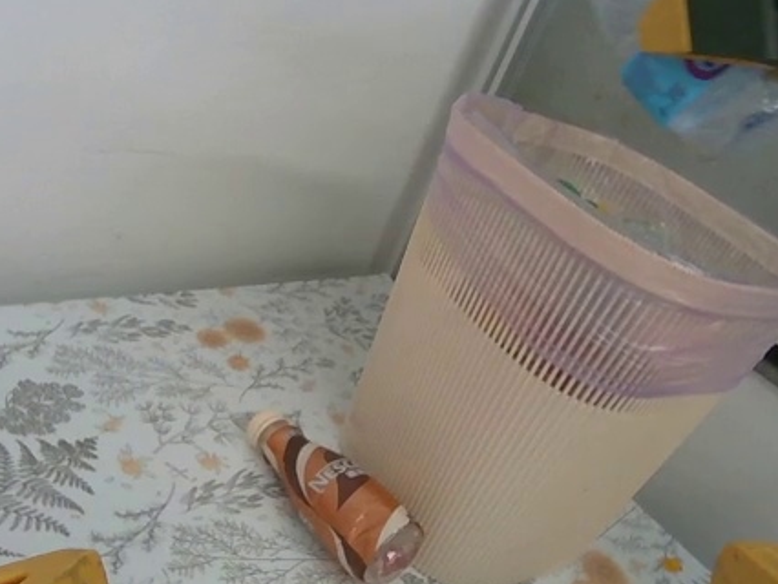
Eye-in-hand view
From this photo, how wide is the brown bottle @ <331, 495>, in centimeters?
5.4 cm
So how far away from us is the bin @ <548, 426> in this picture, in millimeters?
450 mm
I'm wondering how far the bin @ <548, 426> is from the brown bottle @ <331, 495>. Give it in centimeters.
15.9 cm
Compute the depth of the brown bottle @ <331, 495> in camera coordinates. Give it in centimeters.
50.0 cm
